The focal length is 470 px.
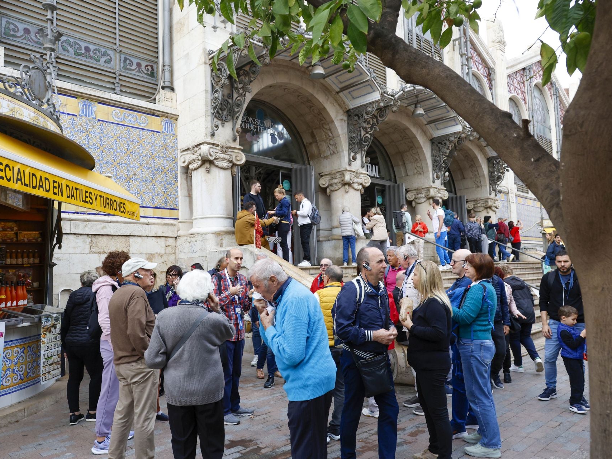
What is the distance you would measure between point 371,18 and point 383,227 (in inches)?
372

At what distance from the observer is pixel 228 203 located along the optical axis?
10722mm

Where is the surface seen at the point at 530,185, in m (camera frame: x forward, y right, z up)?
(2.26, 1.06, 0.21)

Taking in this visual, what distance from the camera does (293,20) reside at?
4.26 metres

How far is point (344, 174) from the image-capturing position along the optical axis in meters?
13.4

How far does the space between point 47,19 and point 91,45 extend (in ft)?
10.4

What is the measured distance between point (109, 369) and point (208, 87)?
7580 millimetres

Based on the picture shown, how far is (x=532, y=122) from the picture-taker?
2325 cm

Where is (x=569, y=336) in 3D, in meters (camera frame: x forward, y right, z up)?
(5.27, 2.89, -1.18)

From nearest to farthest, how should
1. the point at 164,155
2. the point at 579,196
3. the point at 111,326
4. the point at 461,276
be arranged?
the point at 579,196 < the point at 111,326 < the point at 461,276 < the point at 164,155

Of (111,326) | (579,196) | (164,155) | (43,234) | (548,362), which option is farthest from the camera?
(164,155)

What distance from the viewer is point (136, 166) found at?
1019cm

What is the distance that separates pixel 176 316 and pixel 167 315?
7cm

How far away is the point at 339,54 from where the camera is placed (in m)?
3.87

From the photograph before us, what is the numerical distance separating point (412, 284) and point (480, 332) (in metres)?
0.76

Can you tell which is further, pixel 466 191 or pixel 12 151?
pixel 466 191

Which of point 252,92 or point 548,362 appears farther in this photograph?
point 252,92

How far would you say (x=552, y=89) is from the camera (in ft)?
84.1

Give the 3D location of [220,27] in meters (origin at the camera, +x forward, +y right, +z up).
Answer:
(11.10, -2.02, 4.75)

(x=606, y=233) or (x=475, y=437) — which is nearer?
(x=606, y=233)

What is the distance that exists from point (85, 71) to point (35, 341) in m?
6.50

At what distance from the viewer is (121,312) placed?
149 inches

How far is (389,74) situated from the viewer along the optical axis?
15.2m
